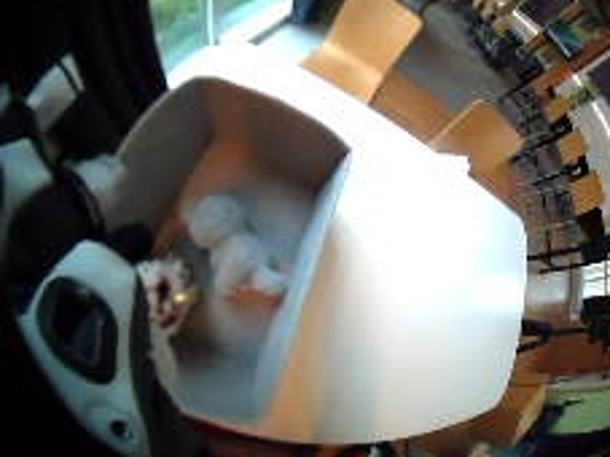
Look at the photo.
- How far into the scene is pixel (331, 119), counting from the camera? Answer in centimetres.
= 44.3
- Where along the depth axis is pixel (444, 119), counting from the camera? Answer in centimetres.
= 138.9
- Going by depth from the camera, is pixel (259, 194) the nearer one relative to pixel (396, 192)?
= yes
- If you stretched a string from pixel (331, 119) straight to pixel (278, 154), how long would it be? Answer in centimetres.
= 21.2
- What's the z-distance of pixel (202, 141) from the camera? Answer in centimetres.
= 32.6
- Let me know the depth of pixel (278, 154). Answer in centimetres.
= 32.4
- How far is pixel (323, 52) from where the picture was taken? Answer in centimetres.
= 86.5
